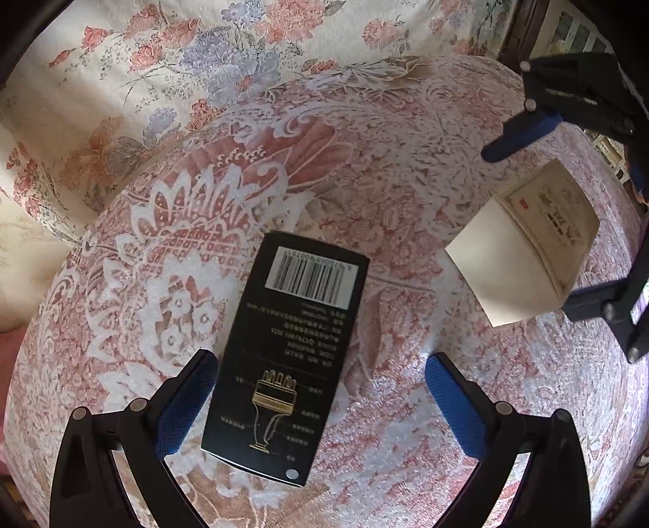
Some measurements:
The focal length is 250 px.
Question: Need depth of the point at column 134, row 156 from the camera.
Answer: 282 millimetres

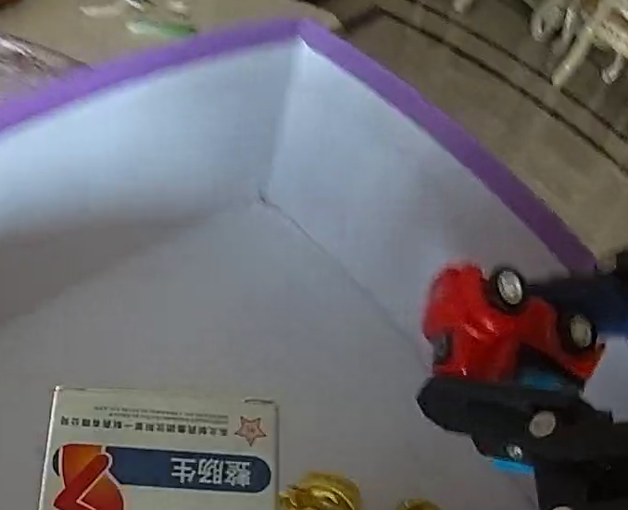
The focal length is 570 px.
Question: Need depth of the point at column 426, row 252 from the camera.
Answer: 261 millimetres

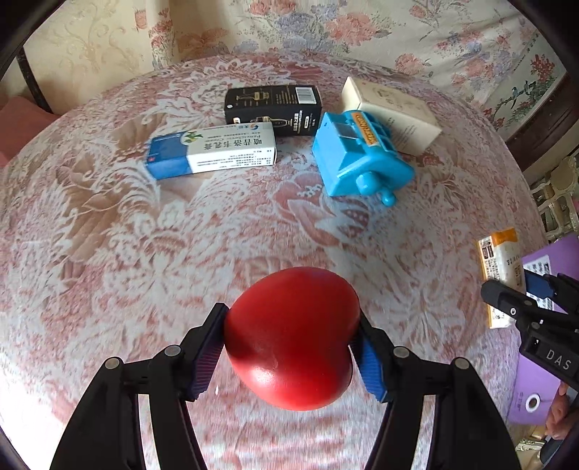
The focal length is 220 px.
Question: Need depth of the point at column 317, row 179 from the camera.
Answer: 177 millimetres

